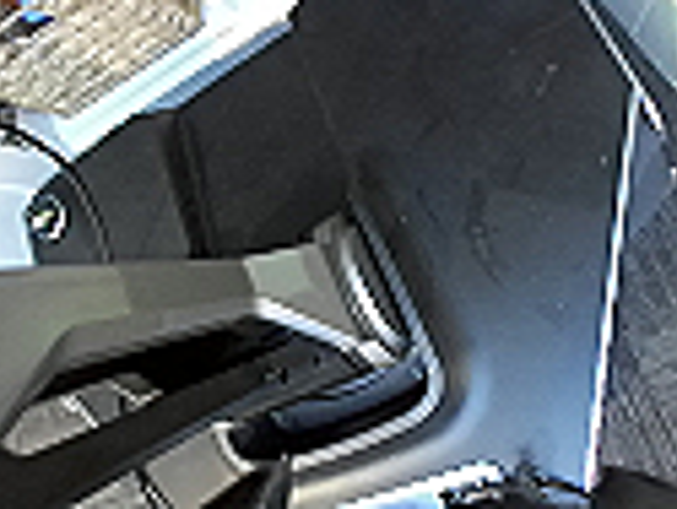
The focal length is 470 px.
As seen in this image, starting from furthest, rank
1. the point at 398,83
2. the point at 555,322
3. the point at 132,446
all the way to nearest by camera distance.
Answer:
the point at 398,83
the point at 555,322
the point at 132,446

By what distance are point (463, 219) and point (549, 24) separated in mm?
174

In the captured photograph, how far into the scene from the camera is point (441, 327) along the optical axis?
1.282 ft

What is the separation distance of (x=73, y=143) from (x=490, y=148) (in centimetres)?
73.2

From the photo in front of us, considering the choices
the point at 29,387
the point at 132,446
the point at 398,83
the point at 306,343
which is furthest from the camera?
the point at 398,83

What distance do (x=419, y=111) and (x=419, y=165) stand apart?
0.162ft

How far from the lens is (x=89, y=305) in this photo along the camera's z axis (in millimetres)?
170

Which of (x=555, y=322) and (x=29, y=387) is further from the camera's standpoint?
(x=555, y=322)

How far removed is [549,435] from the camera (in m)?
0.351

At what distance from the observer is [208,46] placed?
737 mm

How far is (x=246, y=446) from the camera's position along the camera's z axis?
435mm

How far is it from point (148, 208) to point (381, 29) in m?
0.311

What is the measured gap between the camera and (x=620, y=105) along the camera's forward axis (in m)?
0.355

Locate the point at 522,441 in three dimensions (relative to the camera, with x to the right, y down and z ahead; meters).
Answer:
(0.143, 0.145, 0.358)

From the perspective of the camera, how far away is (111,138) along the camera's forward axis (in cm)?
56.9

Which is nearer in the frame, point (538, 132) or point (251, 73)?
point (538, 132)

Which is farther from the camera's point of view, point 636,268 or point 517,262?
point 636,268

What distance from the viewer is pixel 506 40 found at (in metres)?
0.393

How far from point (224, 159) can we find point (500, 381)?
375mm

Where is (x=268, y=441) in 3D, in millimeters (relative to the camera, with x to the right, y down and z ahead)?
(-66, 178, 450)

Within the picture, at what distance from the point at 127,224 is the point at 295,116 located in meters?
0.226

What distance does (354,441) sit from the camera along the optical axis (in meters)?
0.388

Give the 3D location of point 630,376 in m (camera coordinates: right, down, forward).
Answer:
(0.389, 0.162, 0.606)
